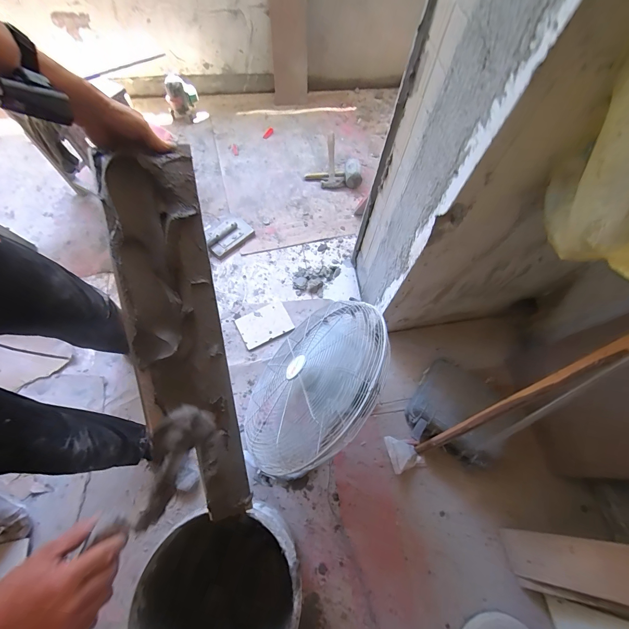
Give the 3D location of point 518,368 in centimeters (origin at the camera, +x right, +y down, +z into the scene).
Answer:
(72.3, 19.1, 107.9)

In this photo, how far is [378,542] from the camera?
87.5cm

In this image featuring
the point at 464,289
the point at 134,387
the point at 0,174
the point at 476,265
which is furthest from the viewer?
the point at 0,174

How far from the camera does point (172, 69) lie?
141.1 centimetres

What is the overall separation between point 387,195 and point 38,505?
1.323 m

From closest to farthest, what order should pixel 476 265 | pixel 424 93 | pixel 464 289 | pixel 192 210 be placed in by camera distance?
pixel 192 210, pixel 424 93, pixel 476 265, pixel 464 289

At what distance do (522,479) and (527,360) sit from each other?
1.287ft

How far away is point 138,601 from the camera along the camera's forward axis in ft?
1.847

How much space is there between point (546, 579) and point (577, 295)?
79.5cm

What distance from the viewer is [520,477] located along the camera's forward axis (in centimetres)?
88.7

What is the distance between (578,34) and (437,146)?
26.1 cm

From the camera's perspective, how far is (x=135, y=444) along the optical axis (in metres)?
0.797

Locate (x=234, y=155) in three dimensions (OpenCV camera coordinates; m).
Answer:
(-0.376, -0.741, 1.422)

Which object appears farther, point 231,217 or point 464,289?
point 231,217

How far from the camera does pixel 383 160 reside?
85.1 centimetres

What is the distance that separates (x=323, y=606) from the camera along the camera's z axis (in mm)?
806

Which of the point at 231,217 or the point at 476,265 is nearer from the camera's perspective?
the point at 476,265

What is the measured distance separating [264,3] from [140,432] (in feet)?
5.465

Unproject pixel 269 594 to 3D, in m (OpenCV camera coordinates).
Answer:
(-0.100, 0.627, 0.681)

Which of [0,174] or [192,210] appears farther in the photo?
[0,174]

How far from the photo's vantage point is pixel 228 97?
4.929 feet

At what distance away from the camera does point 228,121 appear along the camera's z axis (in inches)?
57.95

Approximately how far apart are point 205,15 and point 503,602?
2.287 meters
